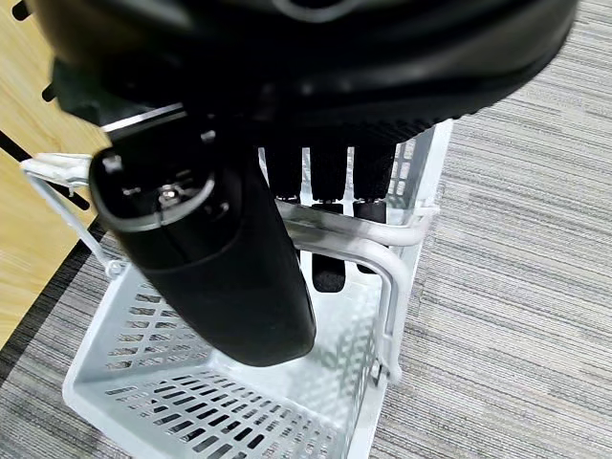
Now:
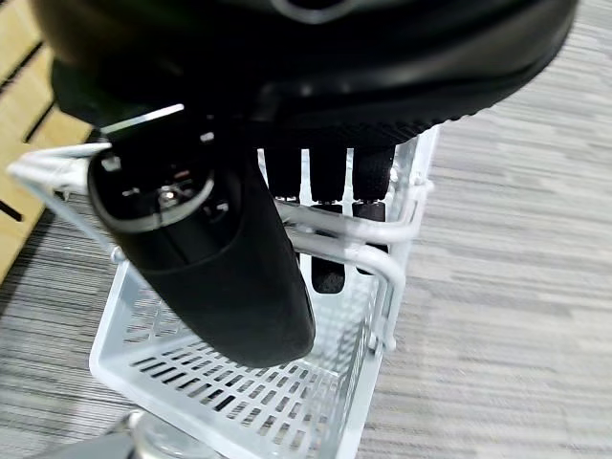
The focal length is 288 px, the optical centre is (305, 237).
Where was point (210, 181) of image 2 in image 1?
on the gripper
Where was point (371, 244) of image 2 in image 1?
moved
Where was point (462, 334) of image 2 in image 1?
[586, 441]
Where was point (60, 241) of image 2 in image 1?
hidden
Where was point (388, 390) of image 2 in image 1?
out of view
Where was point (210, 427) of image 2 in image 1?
out of view
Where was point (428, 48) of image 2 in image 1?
on the gripper
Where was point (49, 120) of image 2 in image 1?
hidden
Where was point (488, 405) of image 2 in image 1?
out of view
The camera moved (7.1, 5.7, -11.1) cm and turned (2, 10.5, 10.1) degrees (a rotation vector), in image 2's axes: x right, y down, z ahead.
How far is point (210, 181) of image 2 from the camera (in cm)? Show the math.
In image 1: it moves with the camera, so can't triangulate
Estimated depth ≈ 5.5 cm
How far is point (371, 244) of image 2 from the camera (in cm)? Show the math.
In image 1: it moved, so can't triangulate
Estimated depth ≈ 12.0 cm
